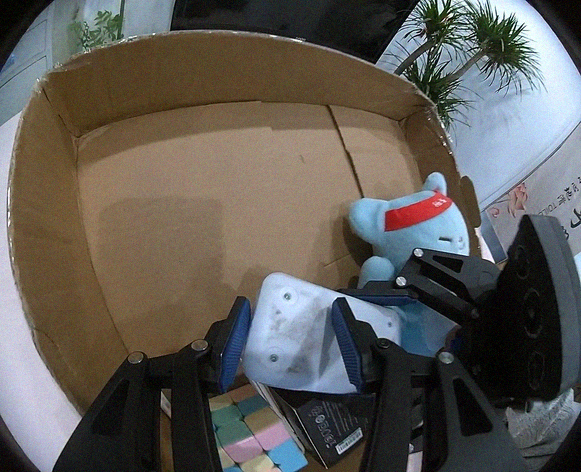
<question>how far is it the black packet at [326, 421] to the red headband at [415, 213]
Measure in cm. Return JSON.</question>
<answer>{"estimate_cm": 16.4}</answer>
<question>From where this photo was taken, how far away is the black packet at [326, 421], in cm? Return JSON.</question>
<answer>{"estimate_cm": 11.0}</answer>
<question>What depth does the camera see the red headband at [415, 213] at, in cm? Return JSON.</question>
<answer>{"estimate_cm": 15.1}</answer>
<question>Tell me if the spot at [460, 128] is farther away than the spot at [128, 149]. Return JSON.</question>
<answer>{"estimate": true}</answer>
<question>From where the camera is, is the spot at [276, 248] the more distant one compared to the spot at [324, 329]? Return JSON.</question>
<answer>{"estimate": true}</answer>
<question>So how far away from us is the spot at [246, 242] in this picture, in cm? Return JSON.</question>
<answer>{"estimate_cm": 14.8}</answer>
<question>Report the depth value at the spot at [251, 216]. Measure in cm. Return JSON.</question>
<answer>{"estimate_cm": 15.2}</answer>
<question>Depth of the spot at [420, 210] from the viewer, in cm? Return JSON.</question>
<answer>{"estimate_cm": 15.1}</answer>
